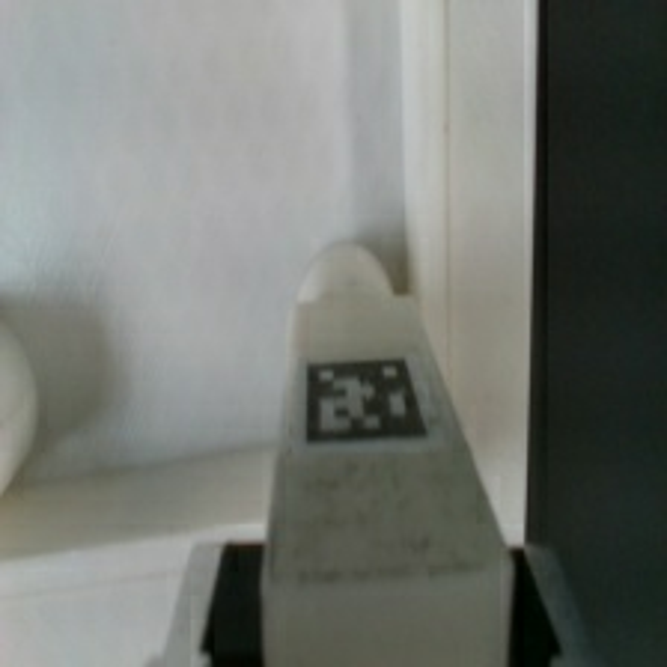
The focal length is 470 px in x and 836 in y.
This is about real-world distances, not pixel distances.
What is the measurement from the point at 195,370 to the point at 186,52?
53 mm

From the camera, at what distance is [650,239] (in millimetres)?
146

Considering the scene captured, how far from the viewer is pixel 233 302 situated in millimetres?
144

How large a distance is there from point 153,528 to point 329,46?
3.52 inches

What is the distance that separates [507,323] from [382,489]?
0.07 meters

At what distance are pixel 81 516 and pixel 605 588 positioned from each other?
175mm

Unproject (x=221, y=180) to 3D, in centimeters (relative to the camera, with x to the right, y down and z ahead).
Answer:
(-3.4, -2.4, 13.8)

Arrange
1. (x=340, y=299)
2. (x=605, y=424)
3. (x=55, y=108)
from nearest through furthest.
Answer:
1. (x=340, y=299)
2. (x=55, y=108)
3. (x=605, y=424)

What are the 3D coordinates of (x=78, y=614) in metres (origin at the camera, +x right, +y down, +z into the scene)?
(-0.072, 0.045, 0.130)

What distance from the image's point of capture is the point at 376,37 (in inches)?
5.22

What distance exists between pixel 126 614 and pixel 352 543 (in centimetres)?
9.7

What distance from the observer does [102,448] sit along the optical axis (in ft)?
0.49

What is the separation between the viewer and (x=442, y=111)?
0.368 feet

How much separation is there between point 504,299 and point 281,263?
0.06m

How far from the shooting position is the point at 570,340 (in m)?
0.15

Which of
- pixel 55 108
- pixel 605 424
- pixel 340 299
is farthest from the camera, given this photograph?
pixel 605 424

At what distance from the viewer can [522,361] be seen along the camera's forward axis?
124 millimetres

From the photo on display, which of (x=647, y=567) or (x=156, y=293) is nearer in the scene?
(x=156, y=293)

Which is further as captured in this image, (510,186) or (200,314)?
(200,314)

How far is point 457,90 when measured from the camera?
0.366 feet

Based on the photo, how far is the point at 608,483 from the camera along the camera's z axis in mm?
162

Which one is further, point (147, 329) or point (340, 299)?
point (147, 329)

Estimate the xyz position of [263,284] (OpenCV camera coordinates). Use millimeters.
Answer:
(-23, -8, 143)
